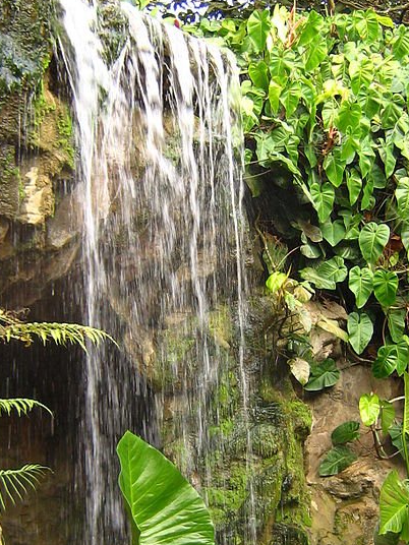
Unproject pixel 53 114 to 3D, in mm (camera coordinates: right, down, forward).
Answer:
(-837, -874, 4609)

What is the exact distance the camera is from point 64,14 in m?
4.70

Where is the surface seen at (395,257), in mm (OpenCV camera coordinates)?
(1381, -106, 5933)

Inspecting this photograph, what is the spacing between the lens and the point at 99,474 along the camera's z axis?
5.29 m

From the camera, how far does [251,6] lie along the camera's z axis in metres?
8.96

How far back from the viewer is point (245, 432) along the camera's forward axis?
5.10 meters

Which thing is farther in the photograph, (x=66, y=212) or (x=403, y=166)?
(x=403, y=166)

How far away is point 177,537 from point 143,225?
2447 millimetres

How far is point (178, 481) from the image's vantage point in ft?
9.77

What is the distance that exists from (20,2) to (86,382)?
2.55 m

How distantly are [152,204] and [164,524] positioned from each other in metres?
2.51

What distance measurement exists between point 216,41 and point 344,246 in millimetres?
1712

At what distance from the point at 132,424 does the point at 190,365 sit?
23.2 inches

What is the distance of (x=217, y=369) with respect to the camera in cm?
517

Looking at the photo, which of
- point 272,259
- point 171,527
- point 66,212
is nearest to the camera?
point 171,527

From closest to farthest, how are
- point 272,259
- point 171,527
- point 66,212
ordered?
point 171,527 → point 66,212 → point 272,259

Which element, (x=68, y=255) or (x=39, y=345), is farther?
(x=39, y=345)

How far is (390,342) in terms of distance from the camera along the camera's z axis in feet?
19.3

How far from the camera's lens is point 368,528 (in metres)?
5.25

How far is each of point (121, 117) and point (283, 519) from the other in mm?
2657

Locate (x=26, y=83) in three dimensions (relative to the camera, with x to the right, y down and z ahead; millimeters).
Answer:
(-948, -1005, 4453)

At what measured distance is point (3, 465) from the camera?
19.7 feet
